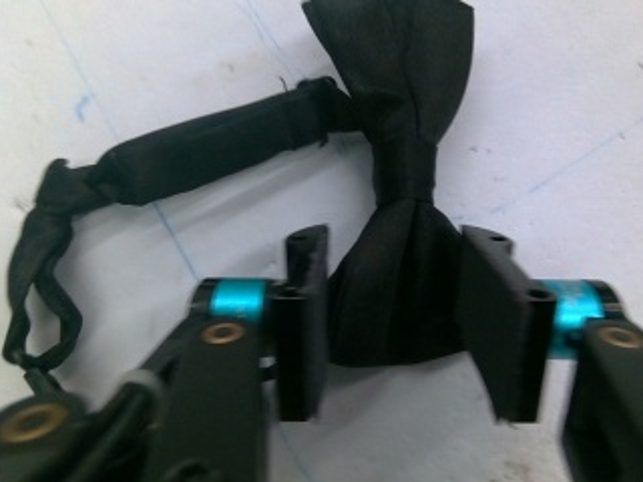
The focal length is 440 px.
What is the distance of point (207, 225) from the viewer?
0.408 ft

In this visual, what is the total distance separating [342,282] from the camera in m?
0.09

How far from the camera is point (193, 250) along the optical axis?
123 mm

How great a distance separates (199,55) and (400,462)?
130mm

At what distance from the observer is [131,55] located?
13.9 centimetres

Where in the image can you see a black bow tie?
[398, 302]

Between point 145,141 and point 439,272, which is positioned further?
point 145,141

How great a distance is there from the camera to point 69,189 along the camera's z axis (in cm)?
12.3

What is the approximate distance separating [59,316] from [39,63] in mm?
80

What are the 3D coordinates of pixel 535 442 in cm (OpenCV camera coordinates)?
(5.3, 5.0, 10.5)

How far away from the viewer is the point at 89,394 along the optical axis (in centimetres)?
11.4

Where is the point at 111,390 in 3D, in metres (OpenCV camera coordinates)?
(-0.054, 0.039, 0.116)

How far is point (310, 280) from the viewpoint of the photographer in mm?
75

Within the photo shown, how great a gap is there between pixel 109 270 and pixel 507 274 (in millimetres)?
103

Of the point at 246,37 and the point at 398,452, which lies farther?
the point at 246,37

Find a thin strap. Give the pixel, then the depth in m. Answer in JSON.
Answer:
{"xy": [197, 151], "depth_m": 0.114}

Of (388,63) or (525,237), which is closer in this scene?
(388,63)

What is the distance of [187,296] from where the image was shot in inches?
4.73
